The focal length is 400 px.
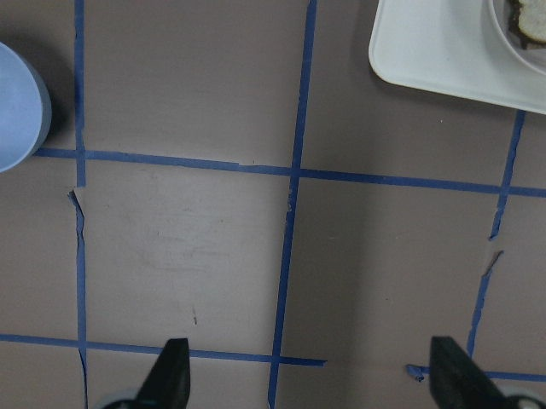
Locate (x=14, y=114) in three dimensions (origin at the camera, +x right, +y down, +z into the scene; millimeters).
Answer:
(-280, -99, 425)

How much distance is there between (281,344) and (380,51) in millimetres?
360

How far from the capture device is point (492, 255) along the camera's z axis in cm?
46.5

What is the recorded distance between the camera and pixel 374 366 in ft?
1.640

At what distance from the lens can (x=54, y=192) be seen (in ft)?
1.474

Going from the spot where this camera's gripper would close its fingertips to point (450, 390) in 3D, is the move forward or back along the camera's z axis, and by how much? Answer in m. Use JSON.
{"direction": "back", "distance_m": 0.033}

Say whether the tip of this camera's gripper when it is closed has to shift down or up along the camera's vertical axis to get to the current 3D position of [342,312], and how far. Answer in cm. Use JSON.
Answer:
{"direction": "down", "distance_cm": 7.3}

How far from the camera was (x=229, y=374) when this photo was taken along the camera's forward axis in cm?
50.1

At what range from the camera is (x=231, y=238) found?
1.520 feet

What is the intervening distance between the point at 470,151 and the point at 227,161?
272 mm

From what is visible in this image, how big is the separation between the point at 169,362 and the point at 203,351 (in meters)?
0.394

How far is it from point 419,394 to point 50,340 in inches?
18.50

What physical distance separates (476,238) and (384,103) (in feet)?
0.626

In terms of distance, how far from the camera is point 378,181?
450mm

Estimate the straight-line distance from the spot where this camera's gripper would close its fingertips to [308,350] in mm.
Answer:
358

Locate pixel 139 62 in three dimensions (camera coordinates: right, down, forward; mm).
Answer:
(-144, -153, 421)

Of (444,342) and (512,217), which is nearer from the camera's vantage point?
(444,342)

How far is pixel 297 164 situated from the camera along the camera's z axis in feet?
1.463

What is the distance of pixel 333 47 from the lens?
1.376 feet

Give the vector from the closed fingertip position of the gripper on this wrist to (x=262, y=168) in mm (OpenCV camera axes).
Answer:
(-27, -100, 286)

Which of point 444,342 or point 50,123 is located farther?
point 50,123

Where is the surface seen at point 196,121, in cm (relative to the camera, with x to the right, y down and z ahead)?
(-8.6, -9.3, 43.5)

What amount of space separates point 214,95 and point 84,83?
0.139m

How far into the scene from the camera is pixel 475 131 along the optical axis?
0.437 meters

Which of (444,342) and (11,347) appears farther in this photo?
(11,347)
